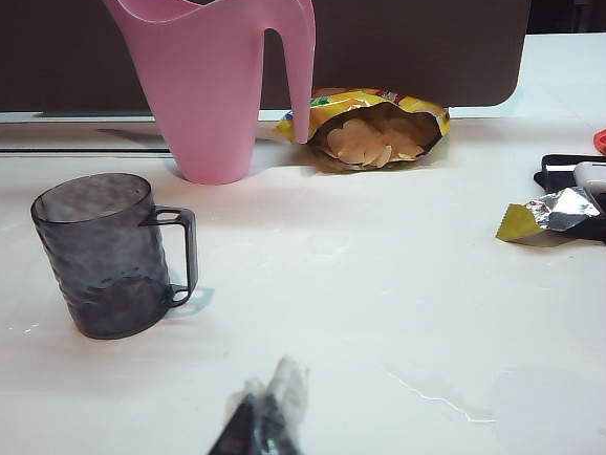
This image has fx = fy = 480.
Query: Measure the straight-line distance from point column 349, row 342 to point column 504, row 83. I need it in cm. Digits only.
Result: 51.8
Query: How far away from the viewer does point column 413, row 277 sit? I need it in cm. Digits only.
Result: 38.9
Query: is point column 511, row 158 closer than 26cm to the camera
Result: nope
